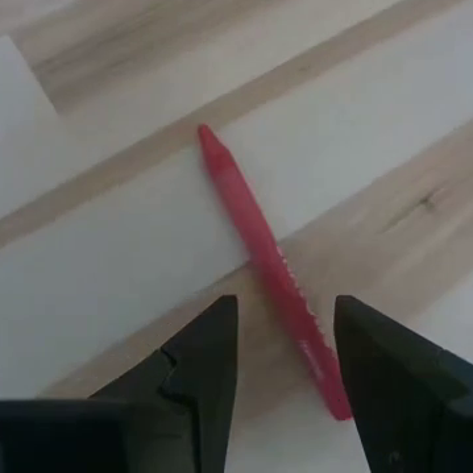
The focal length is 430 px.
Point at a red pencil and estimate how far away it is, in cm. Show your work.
Location: (299, 322)
Endpoints: (200, 127), (348, 418)
Apparent span = sqrt((348 - 200)^2 + (418 - 127)^2) = 326 px
True span ≈ 9.0 cm
Depth = focal length * true span / apparent span = 430 * 9.0 / 326 = 11.9 cm
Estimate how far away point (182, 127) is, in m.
0.120
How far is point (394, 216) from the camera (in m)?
0.127
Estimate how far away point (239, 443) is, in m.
0.113
